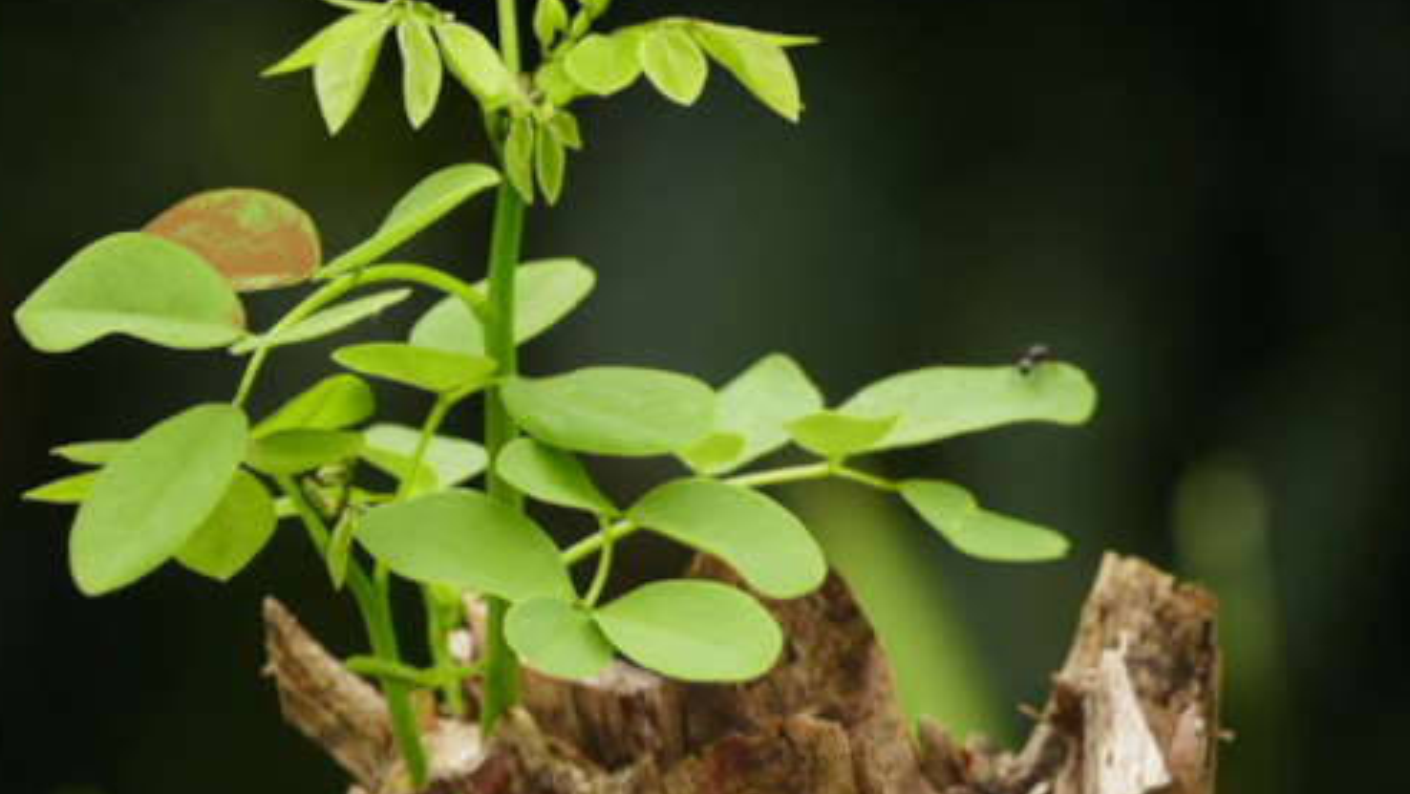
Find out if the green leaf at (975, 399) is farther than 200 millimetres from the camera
Yes.
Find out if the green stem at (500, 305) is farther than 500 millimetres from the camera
No.
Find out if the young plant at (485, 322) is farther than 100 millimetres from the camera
Yes.
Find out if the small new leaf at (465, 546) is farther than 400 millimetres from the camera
No.
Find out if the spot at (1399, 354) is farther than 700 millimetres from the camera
No.
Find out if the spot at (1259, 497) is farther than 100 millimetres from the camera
Yes.
